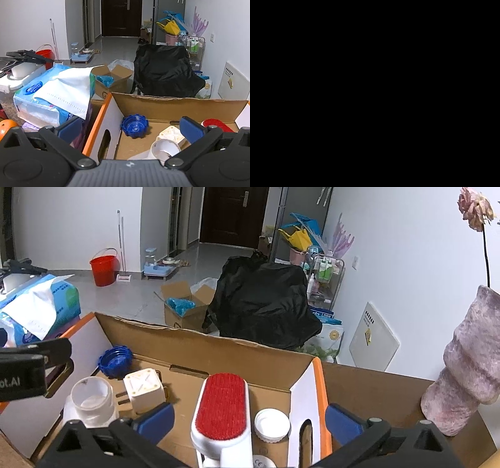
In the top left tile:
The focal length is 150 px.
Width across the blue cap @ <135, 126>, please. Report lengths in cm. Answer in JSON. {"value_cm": 5.3}
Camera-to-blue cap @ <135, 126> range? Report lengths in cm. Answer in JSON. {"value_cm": 29.3}
